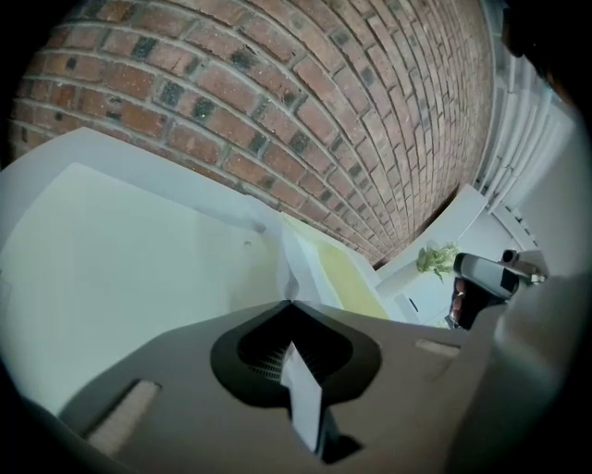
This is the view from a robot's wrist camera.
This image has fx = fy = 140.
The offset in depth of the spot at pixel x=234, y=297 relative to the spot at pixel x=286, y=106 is -3.0 inches.
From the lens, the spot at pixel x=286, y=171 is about 12.5 inches away.
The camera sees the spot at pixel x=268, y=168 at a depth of 11.7 inches.
